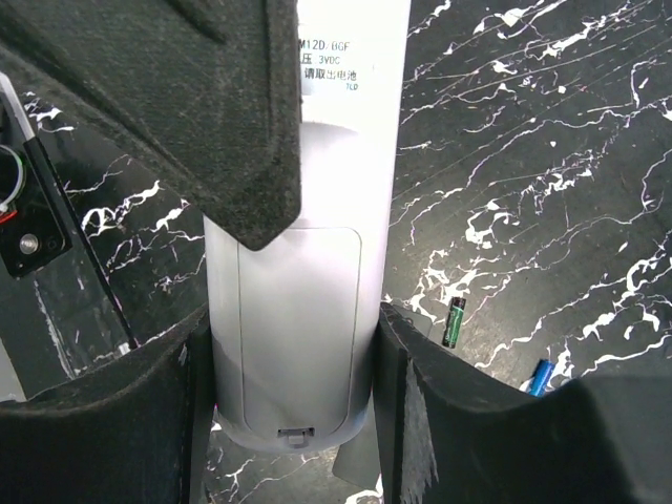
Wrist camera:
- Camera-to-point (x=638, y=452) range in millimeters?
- ~32mm.
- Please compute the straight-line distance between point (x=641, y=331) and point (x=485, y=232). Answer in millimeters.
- ~144mm.
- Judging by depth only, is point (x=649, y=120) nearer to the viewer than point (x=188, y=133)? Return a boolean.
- False
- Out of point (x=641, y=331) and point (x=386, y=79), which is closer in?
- Point (x=386, y=79).
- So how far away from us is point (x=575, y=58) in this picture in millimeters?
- ~400mm.
